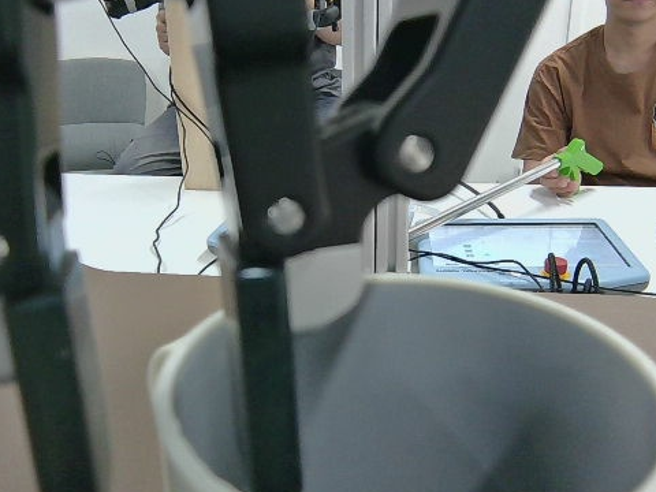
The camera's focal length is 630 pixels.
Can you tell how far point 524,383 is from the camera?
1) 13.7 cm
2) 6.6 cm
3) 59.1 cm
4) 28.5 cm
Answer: 1
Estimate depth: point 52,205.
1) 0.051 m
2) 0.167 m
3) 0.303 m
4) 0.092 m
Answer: 4
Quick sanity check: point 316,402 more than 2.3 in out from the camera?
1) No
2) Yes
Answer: 2
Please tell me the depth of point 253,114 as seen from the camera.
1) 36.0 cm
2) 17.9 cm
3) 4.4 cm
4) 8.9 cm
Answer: 4
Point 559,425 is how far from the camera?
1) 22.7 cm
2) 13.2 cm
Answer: 2
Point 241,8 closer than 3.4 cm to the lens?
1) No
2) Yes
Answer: 1
